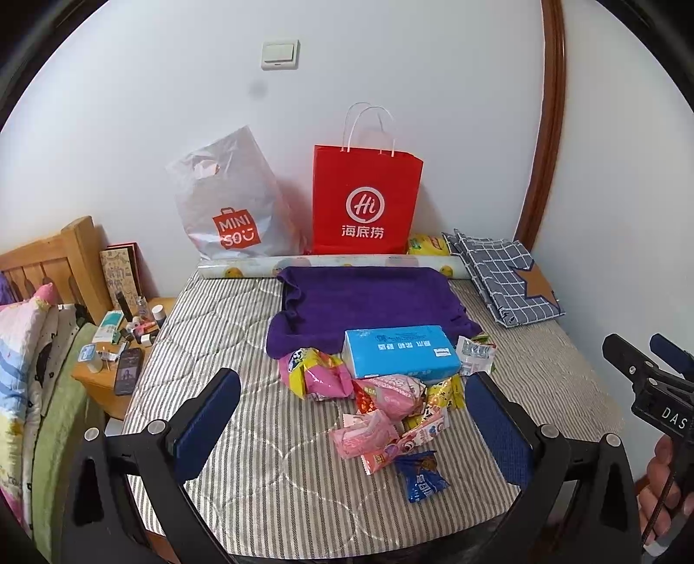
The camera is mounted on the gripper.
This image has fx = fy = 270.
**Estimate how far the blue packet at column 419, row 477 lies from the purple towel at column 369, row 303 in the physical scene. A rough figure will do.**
34 centimeters

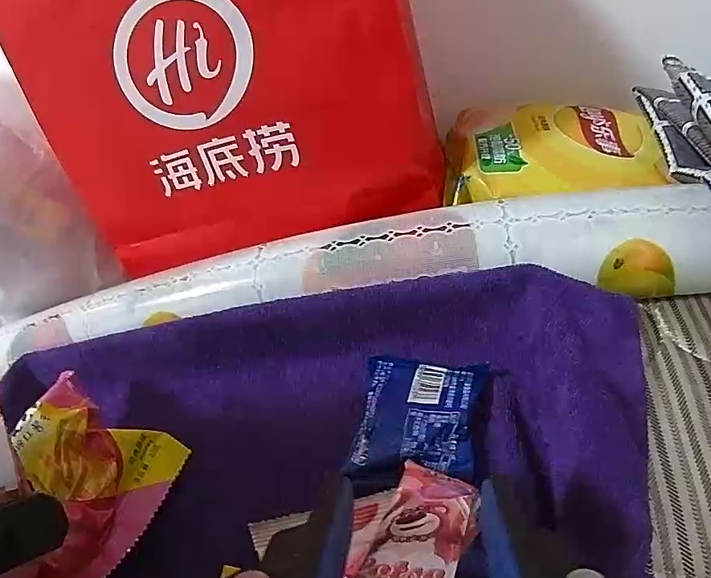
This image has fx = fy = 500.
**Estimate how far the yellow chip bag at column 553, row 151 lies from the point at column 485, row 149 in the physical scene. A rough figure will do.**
4 centimeters

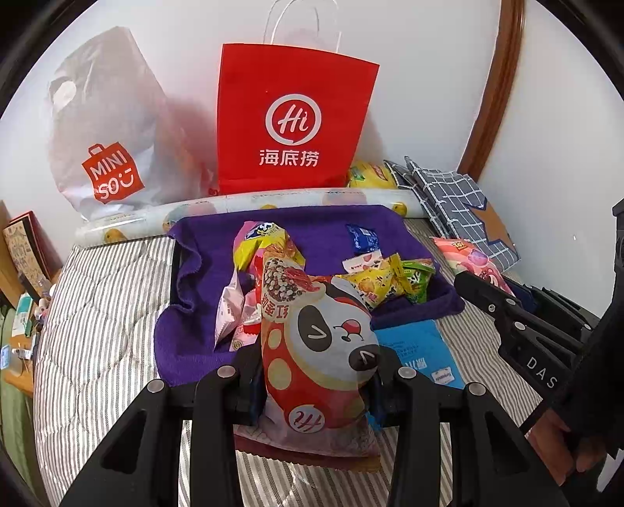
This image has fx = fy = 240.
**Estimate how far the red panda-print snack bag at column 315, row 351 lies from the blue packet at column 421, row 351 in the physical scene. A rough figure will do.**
15 centimeters

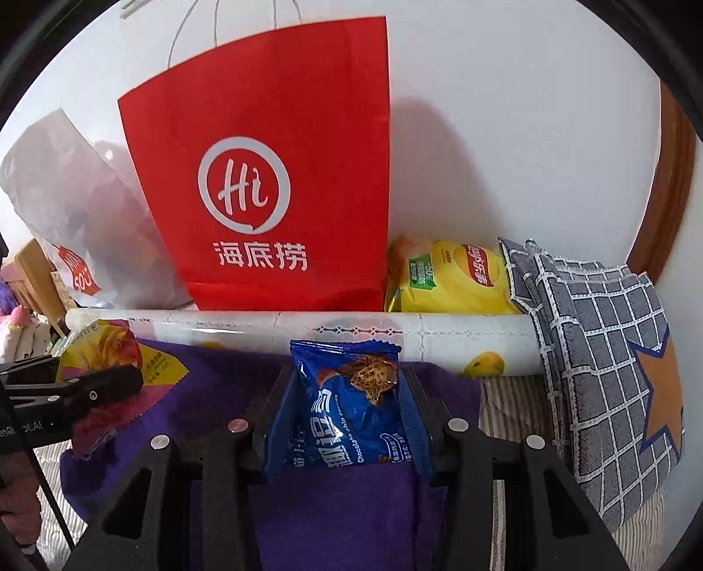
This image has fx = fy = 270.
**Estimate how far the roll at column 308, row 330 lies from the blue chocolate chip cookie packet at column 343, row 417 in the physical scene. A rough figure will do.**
13 centimeters

